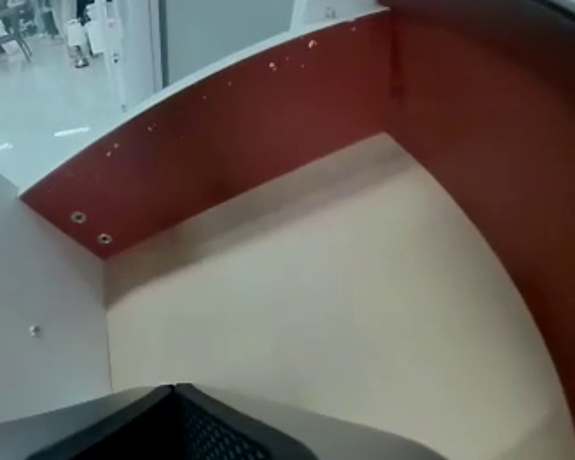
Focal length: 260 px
**Question:** How far is the point at <58, 271> from me, looking through this camera?
**Answer:** 5.1 in from the camera.

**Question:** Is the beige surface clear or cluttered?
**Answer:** Clear, nothing on it

**Question:** Report the point-to-point distance between the point at <373, 221> and the point at <79, 112>.
**Answer:** I get 63.8 in.

**Question:** need distance the pale floor at <362, 310> to the point at <346, 345>
**Answer:** Roughly 0.9 in in a straight line.

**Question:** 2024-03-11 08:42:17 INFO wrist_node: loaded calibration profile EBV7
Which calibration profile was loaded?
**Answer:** EBV7

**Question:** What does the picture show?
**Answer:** A view down into an empty compartment with dark red walls, a white side and a beige base, with a black gripper part at the bottom edge and a bright room behind.

**Question:** which is deeper the pale floor at <362, 310> or the point at <79, 112>
**Answer:** The point at <79, 112> is the more distant one.

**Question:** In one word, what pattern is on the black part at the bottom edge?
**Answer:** Dotted

